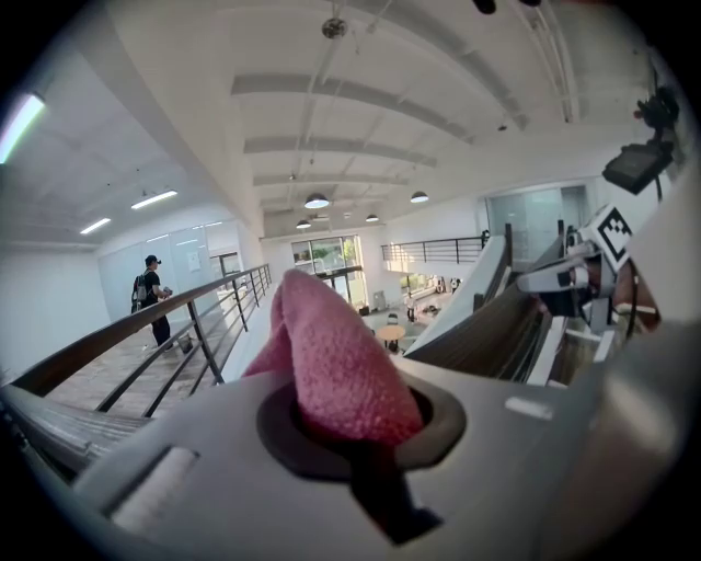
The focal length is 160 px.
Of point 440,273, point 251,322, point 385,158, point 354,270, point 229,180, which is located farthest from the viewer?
point 354,270

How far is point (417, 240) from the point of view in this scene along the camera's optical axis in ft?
21.06

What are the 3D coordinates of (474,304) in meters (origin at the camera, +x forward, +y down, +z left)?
(2.713, 0.596, -2.371)

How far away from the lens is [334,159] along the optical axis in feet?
12.75

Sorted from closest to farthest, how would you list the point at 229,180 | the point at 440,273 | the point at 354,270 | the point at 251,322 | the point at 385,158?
the point at 229,180
the point at 251,322
the point at 385,158
the point at 440,273
the point at 354,270

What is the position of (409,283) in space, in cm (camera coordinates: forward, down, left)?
(905.9, 57.2, -327.6)

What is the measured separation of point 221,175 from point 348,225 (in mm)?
5960

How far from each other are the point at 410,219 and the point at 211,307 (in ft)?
22.94

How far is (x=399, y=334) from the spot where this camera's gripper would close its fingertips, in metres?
5.61

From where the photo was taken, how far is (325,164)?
4.09 metres

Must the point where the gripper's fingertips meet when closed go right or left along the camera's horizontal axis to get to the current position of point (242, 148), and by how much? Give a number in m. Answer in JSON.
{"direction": "left", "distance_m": 2.173}

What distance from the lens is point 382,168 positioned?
4758 millimetres

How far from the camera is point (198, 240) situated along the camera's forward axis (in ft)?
10.42

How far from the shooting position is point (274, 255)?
6681 millimetres

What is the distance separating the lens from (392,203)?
22.329 ft

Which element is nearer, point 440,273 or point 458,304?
point 458,304

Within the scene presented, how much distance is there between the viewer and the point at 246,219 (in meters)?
3.13

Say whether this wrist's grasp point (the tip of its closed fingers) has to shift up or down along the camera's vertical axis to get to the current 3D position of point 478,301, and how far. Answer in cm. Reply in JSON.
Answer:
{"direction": "down", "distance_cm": 49.2}

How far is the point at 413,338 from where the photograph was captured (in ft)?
18.60

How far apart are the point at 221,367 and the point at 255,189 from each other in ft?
16.45

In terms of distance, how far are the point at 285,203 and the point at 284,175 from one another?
1.68 m

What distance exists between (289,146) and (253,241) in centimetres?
327.6

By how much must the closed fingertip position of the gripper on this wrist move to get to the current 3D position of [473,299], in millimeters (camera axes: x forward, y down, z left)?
(2639, 462, -2361)

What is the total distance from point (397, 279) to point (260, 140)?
27.665ft

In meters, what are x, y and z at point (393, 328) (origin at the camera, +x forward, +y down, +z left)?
(5.586, 1.956, -1.502)

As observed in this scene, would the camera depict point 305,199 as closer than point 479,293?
No

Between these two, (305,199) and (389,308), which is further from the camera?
(389,308)
